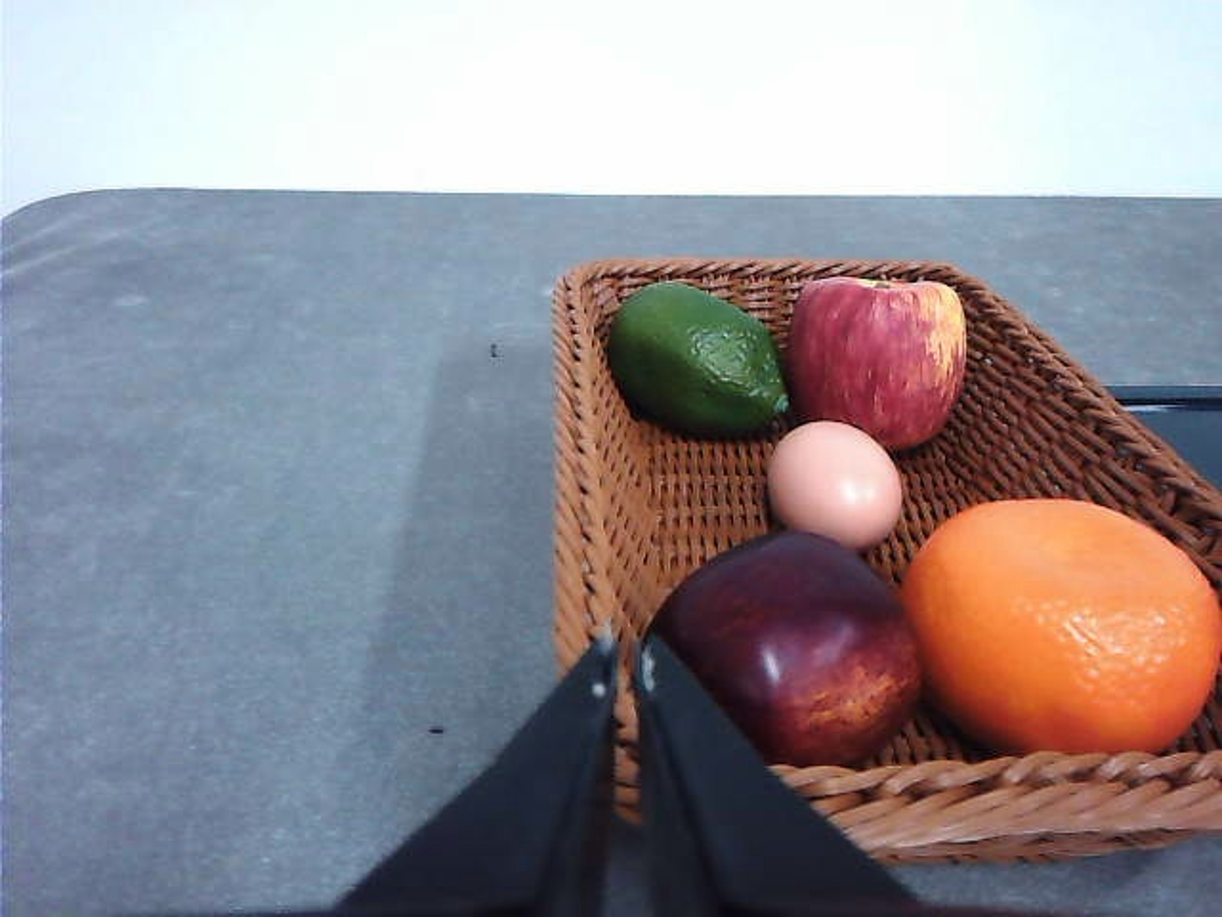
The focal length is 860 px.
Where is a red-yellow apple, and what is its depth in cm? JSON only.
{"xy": [879, 358], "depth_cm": 32.7}
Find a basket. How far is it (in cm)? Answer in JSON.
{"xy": [596, 497], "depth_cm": 24.4}
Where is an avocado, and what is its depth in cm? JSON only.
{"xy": [697, 358], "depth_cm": 34.5}
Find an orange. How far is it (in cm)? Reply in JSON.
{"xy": [1062, 625], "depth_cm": 20.4}
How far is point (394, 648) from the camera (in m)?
0.282
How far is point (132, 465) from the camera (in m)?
0.362
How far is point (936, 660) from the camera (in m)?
0.222
